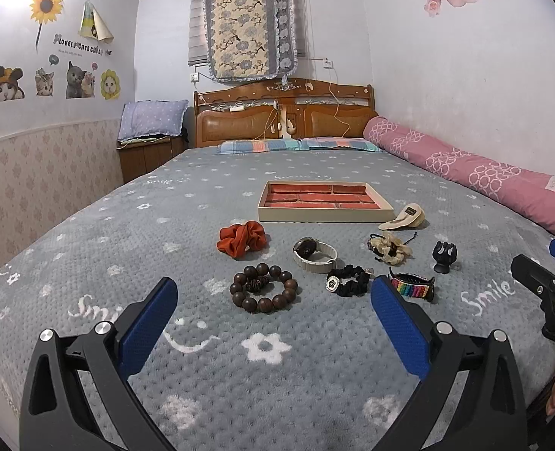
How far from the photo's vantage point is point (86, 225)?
20.00 inches

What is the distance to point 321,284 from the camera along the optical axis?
34.1 centimetres

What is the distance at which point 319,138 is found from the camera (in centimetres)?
185.6

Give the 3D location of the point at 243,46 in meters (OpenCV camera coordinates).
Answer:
(-0.315, -1.671, 1.725)

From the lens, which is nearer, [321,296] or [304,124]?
[321,296]

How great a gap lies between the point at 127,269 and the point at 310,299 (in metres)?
0.312

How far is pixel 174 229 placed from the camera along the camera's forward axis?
507mm

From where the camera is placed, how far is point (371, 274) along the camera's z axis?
352 millimetres

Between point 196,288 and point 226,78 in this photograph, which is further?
point 226,78

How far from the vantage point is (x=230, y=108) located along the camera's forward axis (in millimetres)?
1987

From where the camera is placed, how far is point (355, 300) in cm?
29.9

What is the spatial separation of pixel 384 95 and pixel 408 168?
116.0cm

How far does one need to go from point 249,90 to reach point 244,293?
2143 millimetres

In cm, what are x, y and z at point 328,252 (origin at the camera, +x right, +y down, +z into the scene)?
(8.8, 4.6, 39.8)

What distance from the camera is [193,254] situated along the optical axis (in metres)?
0.417

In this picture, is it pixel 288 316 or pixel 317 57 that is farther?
pixel 317 57

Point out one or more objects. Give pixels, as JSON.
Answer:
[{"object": "tray", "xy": [324, 202]}]

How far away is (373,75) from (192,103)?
6.091ft
